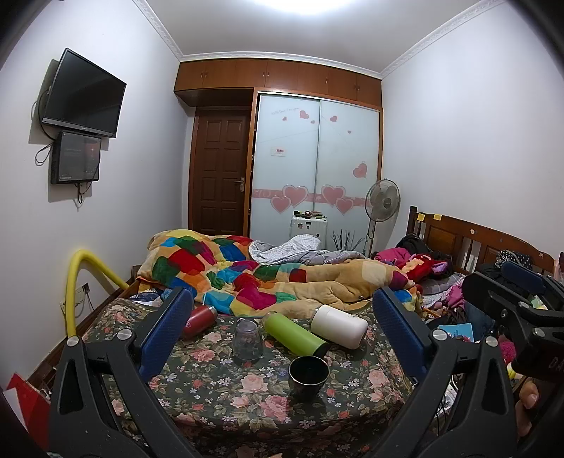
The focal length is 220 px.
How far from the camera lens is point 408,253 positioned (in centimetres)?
138.7

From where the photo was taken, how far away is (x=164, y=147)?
210.2 centimetres

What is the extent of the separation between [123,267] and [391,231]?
262.2cm

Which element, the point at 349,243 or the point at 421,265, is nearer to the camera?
the point at 421,265

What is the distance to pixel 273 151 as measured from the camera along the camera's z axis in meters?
2.283

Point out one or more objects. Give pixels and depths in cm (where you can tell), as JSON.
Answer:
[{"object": "green bottle", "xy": [295, 334], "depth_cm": 45.2}, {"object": "white bottle", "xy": [339, 326], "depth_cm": 46.5}, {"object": "yellow padded rail", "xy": [71, 288]}, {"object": "clear glass cup", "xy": [247, 340]}, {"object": "dark cup", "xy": [308, 374], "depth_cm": 34.3}, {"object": "red bottle", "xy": [198, 321], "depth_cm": 48.2}]

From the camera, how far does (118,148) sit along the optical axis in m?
1.258

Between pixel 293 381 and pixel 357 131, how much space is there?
2.554m

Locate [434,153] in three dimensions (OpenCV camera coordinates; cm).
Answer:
(124.1, -60.0, 138.1)

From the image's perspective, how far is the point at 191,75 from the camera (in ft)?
6.449

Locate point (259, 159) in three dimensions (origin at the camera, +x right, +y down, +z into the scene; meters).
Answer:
(-0.249, -0.739, 2.294)

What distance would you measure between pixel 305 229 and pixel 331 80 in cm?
178.9

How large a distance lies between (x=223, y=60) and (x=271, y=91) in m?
0.757

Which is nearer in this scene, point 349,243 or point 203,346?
point 203,346

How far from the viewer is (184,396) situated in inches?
11.52

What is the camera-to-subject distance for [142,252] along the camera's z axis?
71.95 inches

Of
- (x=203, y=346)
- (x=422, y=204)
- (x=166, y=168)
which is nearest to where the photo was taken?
(x=203, y=346)

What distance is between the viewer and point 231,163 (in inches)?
111.79
